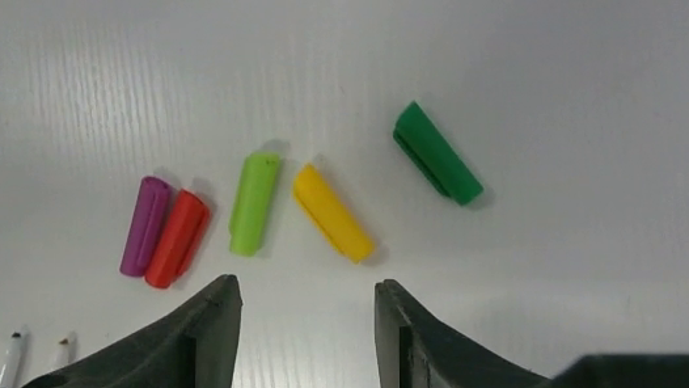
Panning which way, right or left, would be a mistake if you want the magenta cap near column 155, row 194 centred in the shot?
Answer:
right
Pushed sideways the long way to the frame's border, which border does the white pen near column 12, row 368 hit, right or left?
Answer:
right
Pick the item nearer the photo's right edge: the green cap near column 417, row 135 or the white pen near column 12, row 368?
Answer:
the green cap
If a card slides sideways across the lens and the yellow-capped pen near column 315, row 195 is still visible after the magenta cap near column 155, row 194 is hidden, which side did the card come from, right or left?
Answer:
left
